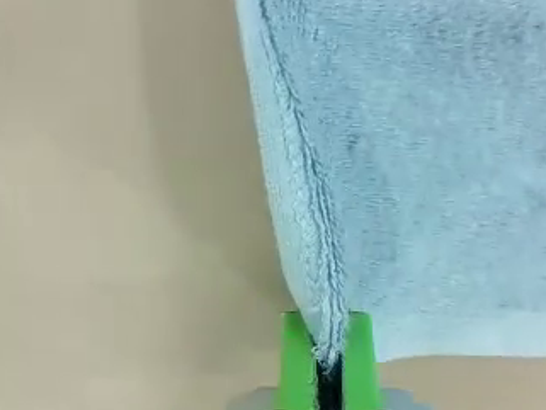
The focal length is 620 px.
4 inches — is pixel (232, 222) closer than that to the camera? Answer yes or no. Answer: no
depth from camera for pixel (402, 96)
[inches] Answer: 5.4 inches.
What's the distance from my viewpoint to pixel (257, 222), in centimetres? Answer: It's roughly 17.7 centimetres from the lens.
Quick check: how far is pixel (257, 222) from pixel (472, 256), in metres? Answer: approx 0.061 metres
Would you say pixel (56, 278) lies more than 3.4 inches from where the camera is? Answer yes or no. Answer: yes
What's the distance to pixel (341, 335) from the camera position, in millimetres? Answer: 135 millimetres, roughly.
